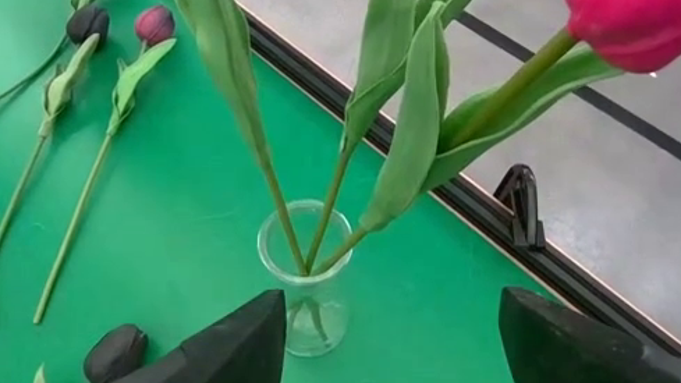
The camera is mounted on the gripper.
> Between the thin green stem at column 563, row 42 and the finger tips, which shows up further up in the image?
The thin green stem at column 563, row 42.
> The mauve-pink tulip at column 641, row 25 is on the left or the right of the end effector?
Right.
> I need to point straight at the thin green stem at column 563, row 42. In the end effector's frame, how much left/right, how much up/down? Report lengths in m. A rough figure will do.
Right 0.04 m and up 0.06 m.
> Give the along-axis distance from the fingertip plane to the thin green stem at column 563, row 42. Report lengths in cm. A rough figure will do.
~1 cm.
